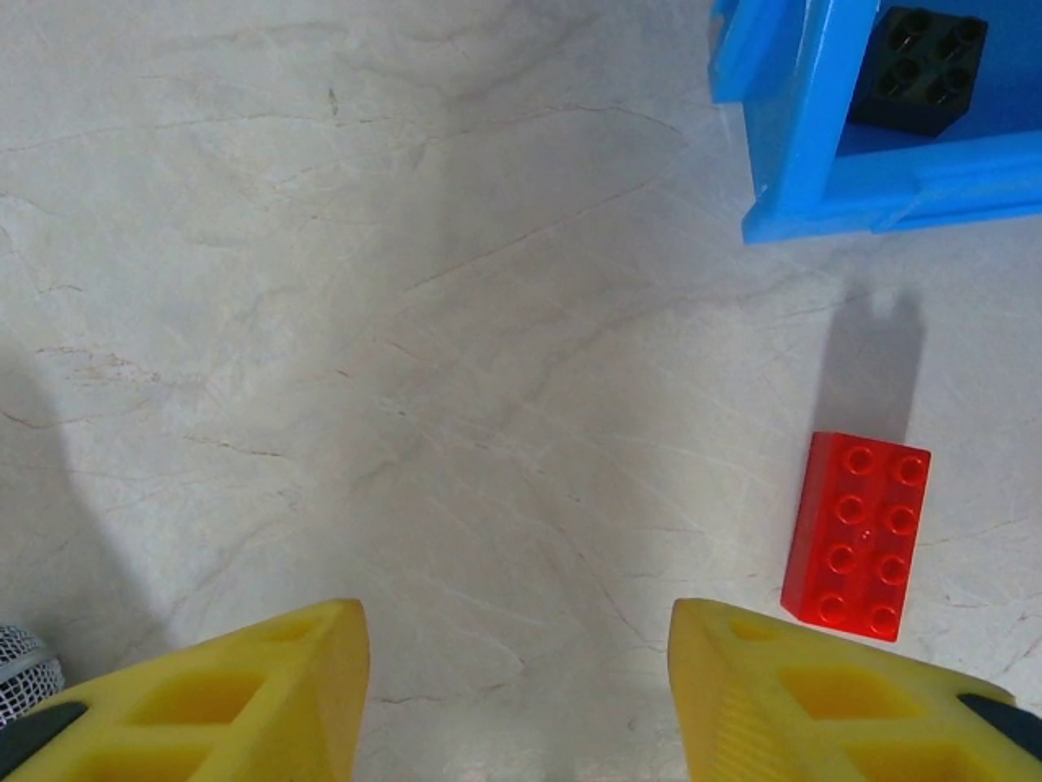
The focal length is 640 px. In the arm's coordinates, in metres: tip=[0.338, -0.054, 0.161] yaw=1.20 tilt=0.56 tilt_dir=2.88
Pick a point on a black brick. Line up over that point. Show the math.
Black brick: pixel (920, 69)
Going straight down, the gripper lands at: (542, 529)
Error right in the picture ≈ 0.128 m
Error up in the picture ≈ 0.152 m
Picture right, in the arm's axes = (cos(yaw), sin(yaw)) = (cos(1.20), sin(1.20)) = (0.362, 0.932)
Picture up, in the arm's axes = (-sin(yaw), cos(yaw)) = (-0.932, 0.362)
Move = error right × picture right + error up × picture up = 0.128 × (0.362, 0.932) + 0.152 × (-0.932, 0.362) = (-0.095, 0.174) m
New position = tip + move = (0.338, -0.054) + (-0.095, 0.174) = (0.243, 0.120) m
Length of the move = √((-0.095)² + 0.174²) = 0.198 m
Already lined up (within 0.02 m)? 0.198 ≥ 0.02, so no
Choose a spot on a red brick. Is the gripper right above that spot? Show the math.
Red brick: pixel (858, 531)
Going straight down, the gripper lands at: (542, 529)
Error right in the picture ≈ 0.103 m
Error up in the picture ≈ 0.000 m
Picture right, in the arm's axes = (cos(yaw), sin(yaw)) = (cos(1.20), sin(1.20)) = (0.362, 0.932)
Picture up, in the arm's axes = (-sin(yaw), cos(yaw)) = (-0.932, 0.362)
Move = error right × picture right + error up × picture up = 0.103 × (0.362, 0.932) + 0.000 × (-0.932, 0.362) = (0.037, 0.096) m
New position = tip + move = (0.338, -0.054) + (0.037, 0.096) = (0.375, 0.042) m
Length of the move = √(0.037² + 0.096²) = 0.103 m
Lined up (within 0.02 m)? 0.103 ≥ 0.02, so no
